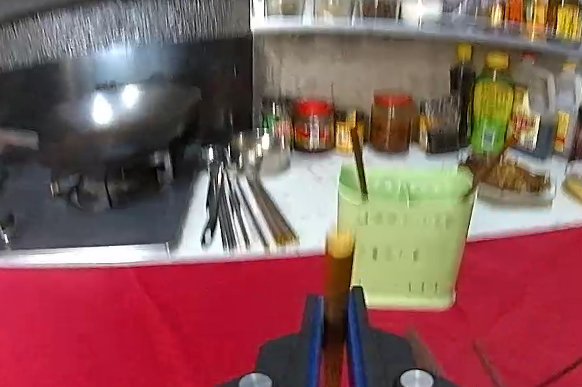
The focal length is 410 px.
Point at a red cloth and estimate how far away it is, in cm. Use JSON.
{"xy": [39, 354], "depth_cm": 32.7}
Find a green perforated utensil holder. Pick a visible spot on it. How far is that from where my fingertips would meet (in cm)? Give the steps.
Where the fingertips would meet: at (327, 313), depth ~ 13.1 cm
Green perforated utensil holder: at (412, 229), depth ~ 39.5 cm
Forward = object depth - fingertip depth = 39.5 - 13.1 = 26.4 cm
Right of the fingertips ~ 8.3 cm
Down from the fingertips ~ -1.3 cm
Distance = sqrt(forward**2 + right**2 + down**2) = sqrt(26.4**2 + 8.3**2 + (-1.3)**2) = 27.7 cm
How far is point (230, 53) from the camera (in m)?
0.799
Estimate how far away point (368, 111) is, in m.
0.912
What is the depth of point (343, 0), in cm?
70.3
